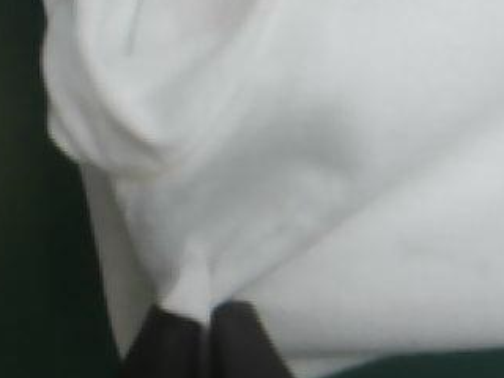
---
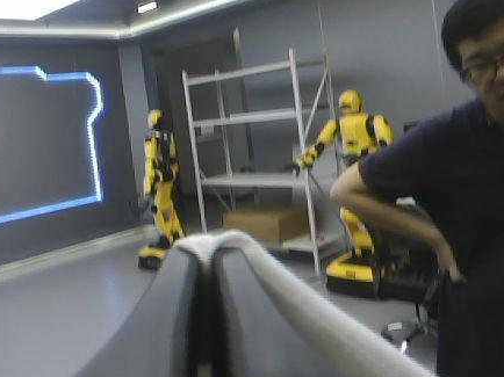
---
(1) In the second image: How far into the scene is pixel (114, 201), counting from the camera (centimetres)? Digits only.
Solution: 438.8
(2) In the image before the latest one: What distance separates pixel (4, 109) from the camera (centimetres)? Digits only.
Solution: 15.5
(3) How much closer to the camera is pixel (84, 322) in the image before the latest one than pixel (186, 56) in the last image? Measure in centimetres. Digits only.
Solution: 422.2
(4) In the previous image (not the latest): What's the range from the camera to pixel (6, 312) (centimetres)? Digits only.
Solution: 16.9
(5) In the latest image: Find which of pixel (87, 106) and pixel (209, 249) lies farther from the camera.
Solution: pixel (87, 106)
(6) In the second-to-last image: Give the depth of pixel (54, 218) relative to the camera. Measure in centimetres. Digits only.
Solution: 16.3
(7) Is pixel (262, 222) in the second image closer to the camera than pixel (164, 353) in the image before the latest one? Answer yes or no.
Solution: no
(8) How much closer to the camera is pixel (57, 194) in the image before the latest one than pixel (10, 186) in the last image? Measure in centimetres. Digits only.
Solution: 363.0
